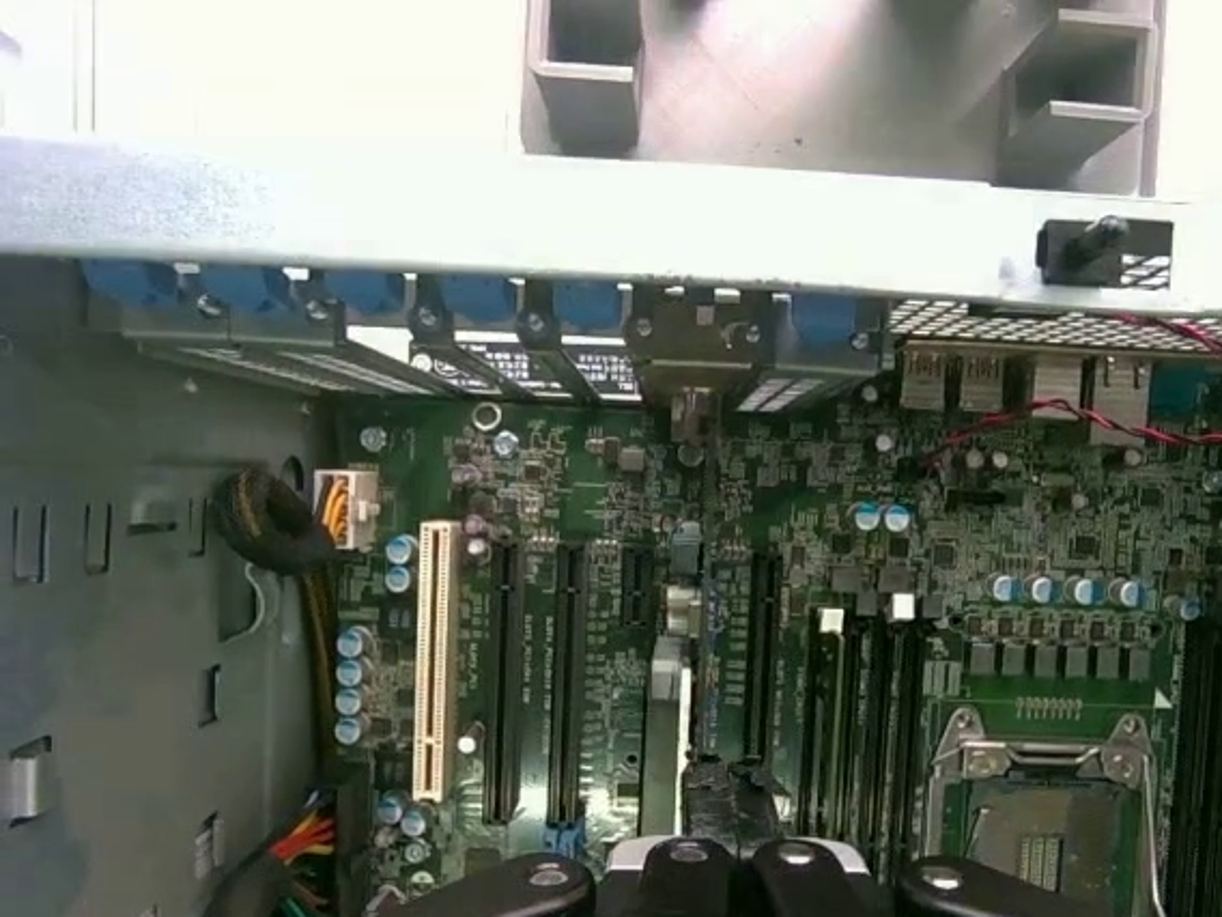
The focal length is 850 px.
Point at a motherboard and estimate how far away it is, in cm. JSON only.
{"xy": [930, 631], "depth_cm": 26.8}
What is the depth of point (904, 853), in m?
0.275
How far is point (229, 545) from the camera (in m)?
0.205
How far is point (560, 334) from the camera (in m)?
0.160
